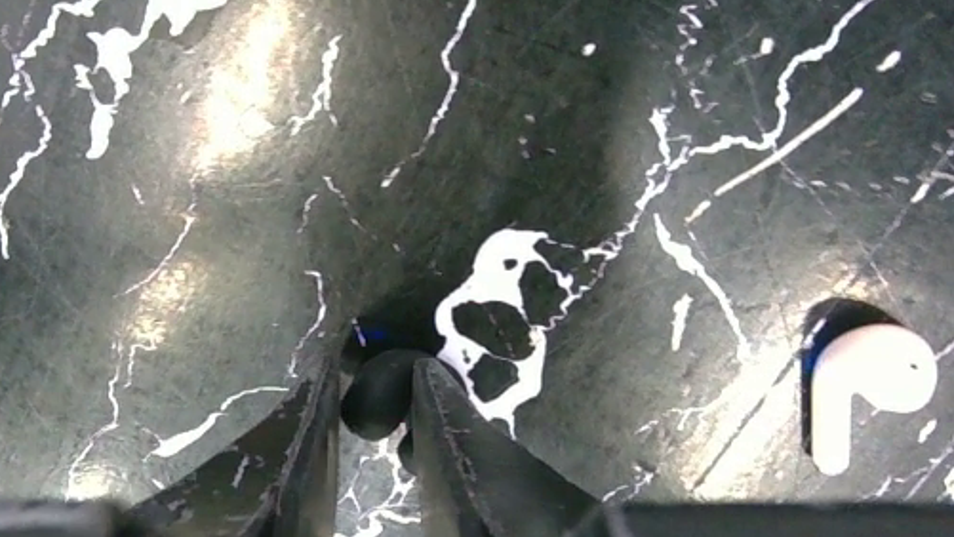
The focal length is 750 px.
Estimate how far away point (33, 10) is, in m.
0.146
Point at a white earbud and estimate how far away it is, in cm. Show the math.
Position in the image: (884, 364)
Edge pixels: (812, 427), (920, 338)
Size in the image = sqrt((920 - 812)^2 + (427 - 338)^2) = 140 px
True size ≈ 2.5 cm
Distance = focal length * true size / size in the image = 750 * 2.5 / 140 = 13.4 cm
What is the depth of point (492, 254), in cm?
14.6
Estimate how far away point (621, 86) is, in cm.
13.4
